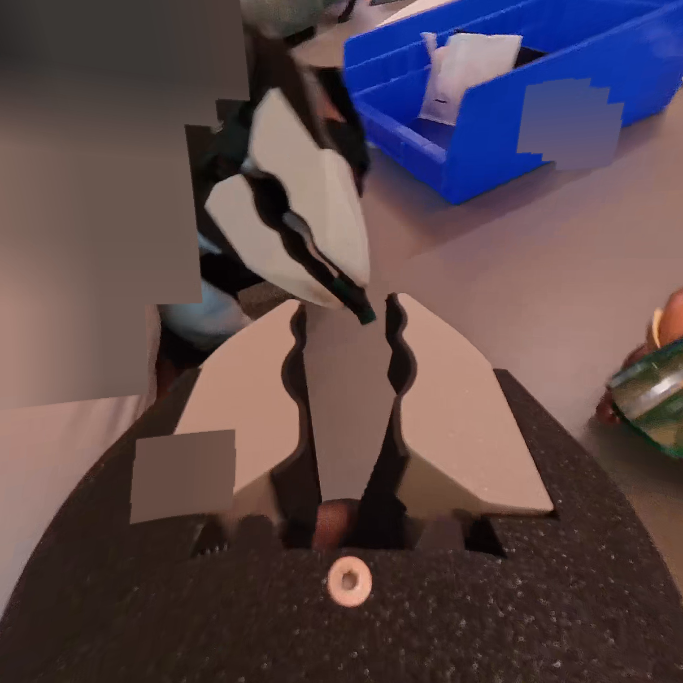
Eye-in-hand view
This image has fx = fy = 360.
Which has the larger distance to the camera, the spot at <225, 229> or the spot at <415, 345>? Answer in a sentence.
Between the spot at <225, 229> and the spot at <415, 345>, the one lying at greater depth is the spot at <225, 229>.
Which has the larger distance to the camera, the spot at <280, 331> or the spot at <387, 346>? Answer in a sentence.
Between the spot at <280, 331> and the spot at <387, 346>, the one lying at greater depth is the spot at <387, 346>.
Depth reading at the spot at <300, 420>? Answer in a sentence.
The z-distance from the camera to the spot at <300, 420> is 0.079 m.
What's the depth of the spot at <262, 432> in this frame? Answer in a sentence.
The z-distance from the camera to the spot at <262, 432> is 0.076 m.
